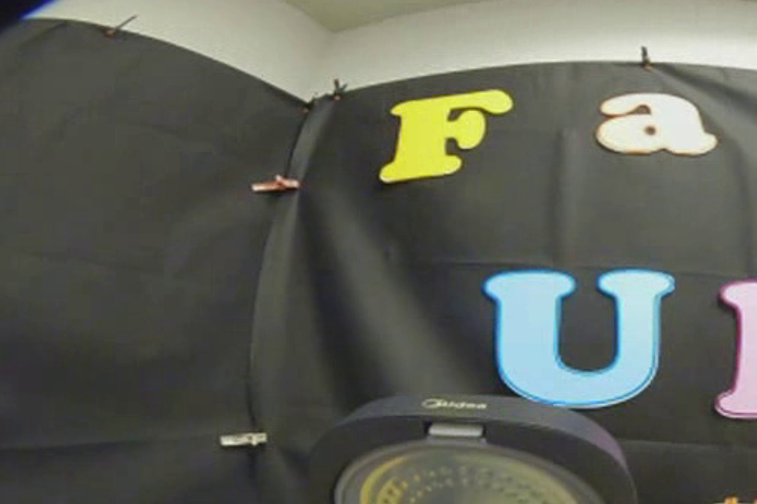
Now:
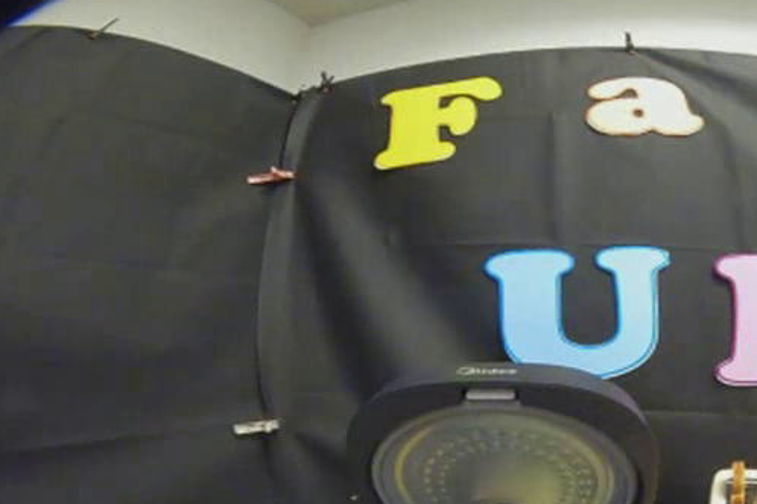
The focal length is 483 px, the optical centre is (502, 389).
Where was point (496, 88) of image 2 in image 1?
[507, 102]
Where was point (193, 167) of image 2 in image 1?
[197, 172]
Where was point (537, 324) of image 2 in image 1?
[533, 348]
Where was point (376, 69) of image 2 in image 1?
[390, 78]
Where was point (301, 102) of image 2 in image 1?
[313, 110]
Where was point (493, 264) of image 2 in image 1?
[492, 284]
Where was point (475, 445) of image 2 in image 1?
[442, 480]
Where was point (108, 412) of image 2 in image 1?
[97, 414]
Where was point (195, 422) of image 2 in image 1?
[182, 431]
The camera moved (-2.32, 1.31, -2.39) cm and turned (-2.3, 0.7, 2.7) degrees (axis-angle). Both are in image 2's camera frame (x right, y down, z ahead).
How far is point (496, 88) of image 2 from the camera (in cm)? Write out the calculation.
Match in image 1: (507, 102)
Lens distortion: too large to triangulate
Depth by eye ~ 87.4 cm
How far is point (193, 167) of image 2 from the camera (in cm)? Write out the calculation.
Match in image 1: (197, 172)
Lens distortion: too large to triangulate
Depth by eye ~ 78.4 cm
